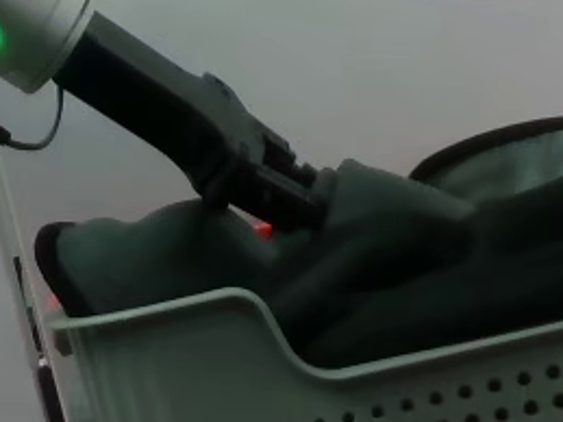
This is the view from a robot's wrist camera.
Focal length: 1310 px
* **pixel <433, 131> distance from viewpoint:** 0.771 m
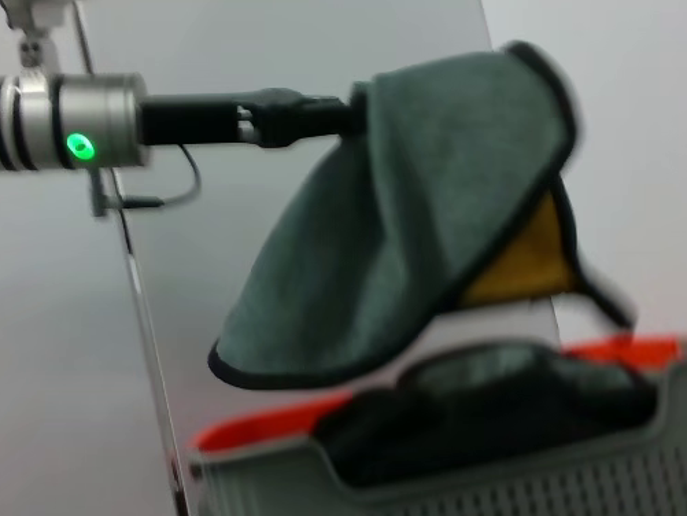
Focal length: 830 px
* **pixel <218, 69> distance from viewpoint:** 0.776 m
